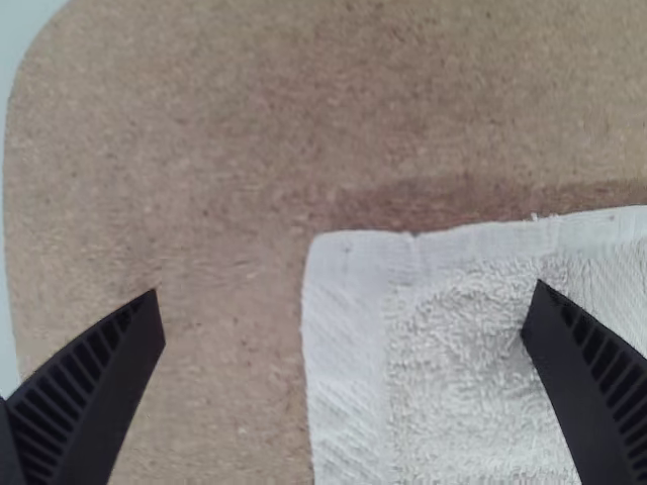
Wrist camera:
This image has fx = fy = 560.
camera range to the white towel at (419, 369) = 4.8 in
